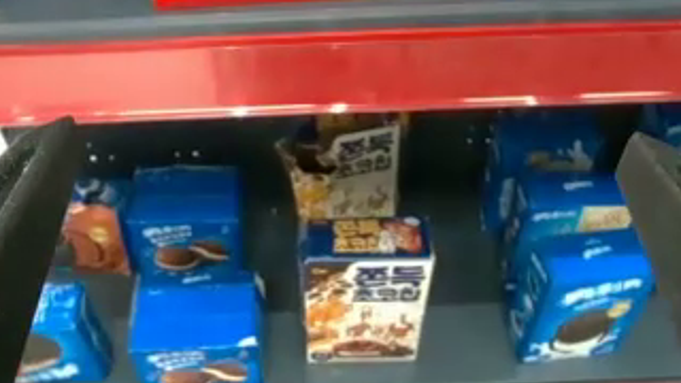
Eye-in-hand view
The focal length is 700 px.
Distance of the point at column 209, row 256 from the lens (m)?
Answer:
0.715 metres
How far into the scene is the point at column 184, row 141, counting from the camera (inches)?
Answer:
29.0 inches
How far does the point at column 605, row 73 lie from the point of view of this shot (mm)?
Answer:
360 millimetres
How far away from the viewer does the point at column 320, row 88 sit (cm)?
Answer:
35.2 centimetres
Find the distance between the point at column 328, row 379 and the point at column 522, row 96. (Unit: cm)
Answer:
39.2 centimetres
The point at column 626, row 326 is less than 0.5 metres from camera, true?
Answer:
no
